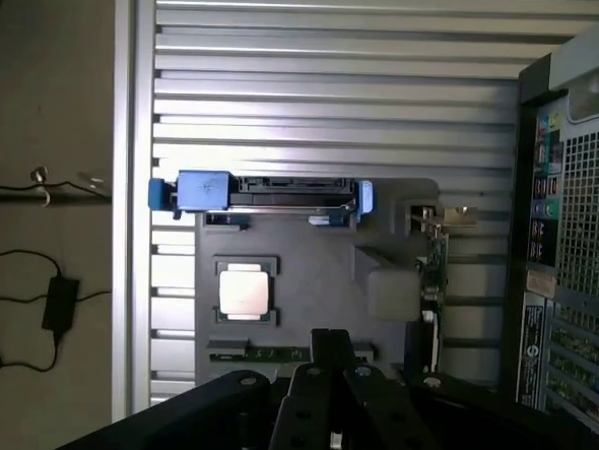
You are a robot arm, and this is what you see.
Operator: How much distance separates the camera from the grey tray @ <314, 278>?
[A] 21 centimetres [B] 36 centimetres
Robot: B
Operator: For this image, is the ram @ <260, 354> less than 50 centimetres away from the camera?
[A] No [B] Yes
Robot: B
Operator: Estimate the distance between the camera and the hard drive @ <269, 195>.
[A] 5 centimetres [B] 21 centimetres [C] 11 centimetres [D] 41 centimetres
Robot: B
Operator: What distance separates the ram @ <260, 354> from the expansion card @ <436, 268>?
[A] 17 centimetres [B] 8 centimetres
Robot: A
